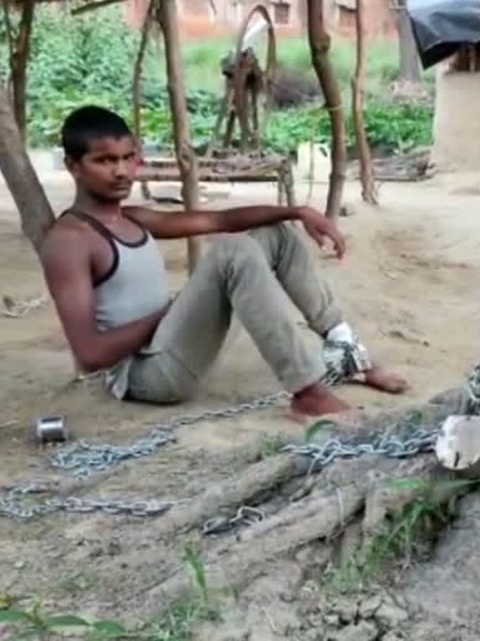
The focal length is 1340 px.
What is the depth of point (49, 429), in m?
3.926
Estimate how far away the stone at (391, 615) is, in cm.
216.4
